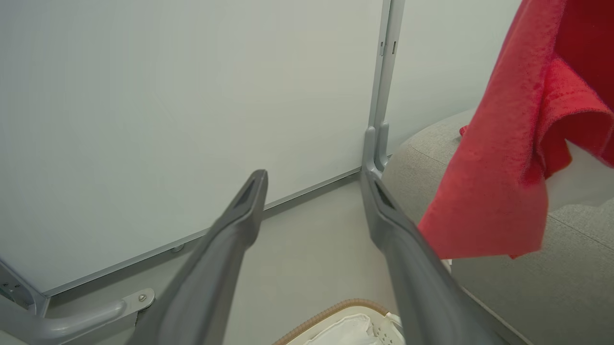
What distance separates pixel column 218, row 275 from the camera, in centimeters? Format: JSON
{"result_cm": 6.3}
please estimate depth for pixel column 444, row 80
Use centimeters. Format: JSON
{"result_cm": 91.3}
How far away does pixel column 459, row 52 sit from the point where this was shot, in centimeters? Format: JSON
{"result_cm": 87.6}
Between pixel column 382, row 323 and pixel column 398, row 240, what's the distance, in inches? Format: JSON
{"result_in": 16.4}
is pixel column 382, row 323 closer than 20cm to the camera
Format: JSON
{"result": false}
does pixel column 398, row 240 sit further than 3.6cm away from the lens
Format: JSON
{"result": true}
